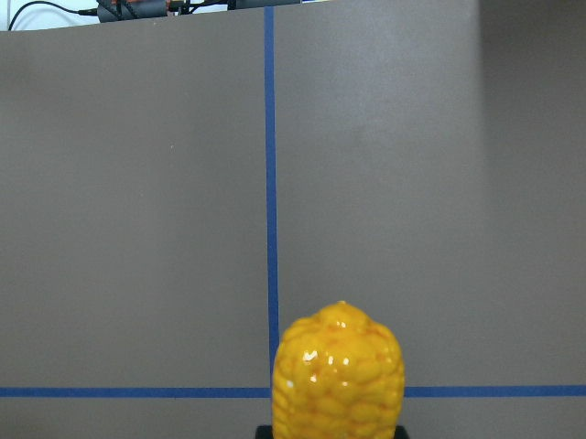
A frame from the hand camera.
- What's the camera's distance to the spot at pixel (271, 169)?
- The spot at pixel (271, 169) sits about 17.2 inches away.
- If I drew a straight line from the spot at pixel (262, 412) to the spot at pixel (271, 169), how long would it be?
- roughly 9.6 inches
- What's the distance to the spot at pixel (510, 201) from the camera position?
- Maybe 16.2 inches.
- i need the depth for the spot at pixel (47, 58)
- Estimated at 18.7 inches.
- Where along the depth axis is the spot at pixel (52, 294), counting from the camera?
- The spot at pixel (52, 294) sits about 17.7 inches away.
